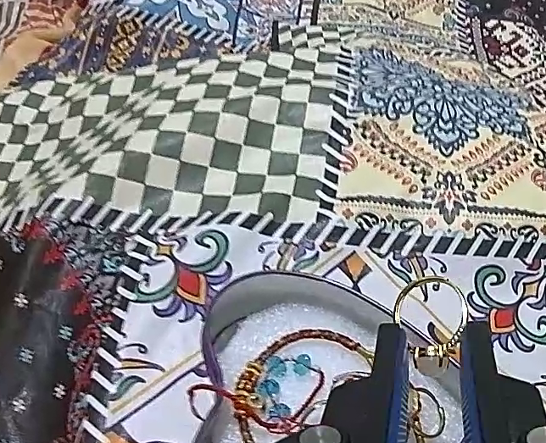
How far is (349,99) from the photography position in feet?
0.91

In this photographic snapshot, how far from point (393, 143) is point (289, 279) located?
11.5 cm

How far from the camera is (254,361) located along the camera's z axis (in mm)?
179

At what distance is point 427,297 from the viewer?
0.23 meters

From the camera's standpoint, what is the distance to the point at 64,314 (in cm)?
22.2

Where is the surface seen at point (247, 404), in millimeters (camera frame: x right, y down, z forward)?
(-11, 60, 167)

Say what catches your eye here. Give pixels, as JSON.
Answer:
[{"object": "gold ring earring", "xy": [431, 311]}]

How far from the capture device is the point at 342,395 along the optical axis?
3.88 inches

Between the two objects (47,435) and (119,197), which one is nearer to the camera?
(47,435)

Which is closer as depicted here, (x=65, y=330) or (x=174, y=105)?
(x=65, y=330)

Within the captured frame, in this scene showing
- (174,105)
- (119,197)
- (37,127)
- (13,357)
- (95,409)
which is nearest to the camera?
(95,409)

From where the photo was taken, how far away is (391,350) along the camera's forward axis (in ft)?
0.35

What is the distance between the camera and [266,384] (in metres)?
0.17

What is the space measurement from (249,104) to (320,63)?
71mm

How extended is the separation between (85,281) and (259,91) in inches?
5.32

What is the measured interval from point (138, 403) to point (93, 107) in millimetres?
197

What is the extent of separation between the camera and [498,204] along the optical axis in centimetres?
23.9

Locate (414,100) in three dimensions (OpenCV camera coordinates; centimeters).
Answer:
(7.7, -6.8, 27.9)
